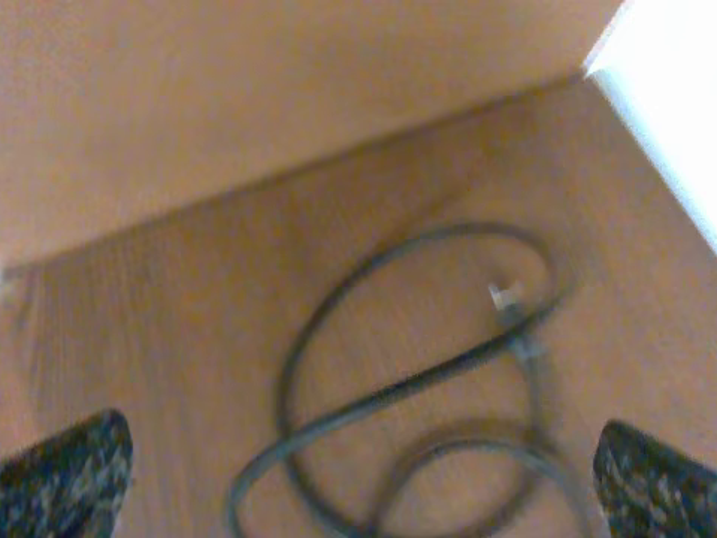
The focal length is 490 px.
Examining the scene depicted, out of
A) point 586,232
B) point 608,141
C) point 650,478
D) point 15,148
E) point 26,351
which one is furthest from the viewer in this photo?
point 608,141

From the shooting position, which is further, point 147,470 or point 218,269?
point 218,269

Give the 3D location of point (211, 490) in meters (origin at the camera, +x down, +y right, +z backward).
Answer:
(0.107, -0.071, -0.235)

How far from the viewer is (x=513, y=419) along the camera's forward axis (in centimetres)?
24.9

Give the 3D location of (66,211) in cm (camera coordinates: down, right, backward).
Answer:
(-3.2, -16.3, -27.4)

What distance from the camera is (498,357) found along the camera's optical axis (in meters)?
0.259

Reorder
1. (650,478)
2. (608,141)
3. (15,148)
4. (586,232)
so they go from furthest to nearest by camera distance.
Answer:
(608,141), (586,232), (15,148), (650,478)

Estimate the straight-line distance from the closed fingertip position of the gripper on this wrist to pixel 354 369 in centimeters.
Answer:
16.1

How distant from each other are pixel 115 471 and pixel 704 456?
0.917 feet

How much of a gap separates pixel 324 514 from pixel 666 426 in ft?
0.601

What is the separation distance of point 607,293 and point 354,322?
0.145 metres

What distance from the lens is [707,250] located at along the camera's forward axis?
0.926ft

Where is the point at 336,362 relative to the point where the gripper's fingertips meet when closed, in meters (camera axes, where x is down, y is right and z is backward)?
(0.015, -0.013, -0.161)

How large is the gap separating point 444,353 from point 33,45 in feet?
0.742

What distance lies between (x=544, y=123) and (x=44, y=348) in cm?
31.9

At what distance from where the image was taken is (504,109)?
1.020 feet

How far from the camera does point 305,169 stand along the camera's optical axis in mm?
293

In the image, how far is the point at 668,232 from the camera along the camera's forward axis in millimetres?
285

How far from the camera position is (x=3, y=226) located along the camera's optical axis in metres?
0.267

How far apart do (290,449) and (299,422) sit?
0.013m

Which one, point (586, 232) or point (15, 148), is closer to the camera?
point (15, 148)

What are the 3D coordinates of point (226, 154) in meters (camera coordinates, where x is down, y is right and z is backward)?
(-0.067, -0.078, -0.287)

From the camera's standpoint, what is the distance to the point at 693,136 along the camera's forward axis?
1.009ft

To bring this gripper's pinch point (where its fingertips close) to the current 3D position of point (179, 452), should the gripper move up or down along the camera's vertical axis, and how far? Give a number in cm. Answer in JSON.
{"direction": "down", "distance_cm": 5.6}

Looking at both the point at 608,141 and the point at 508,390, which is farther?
the point at 608,141

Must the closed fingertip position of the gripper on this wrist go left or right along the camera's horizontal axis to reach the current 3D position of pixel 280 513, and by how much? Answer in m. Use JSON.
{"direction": "left", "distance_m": 0.039}

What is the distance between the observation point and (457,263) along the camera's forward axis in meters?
0.276
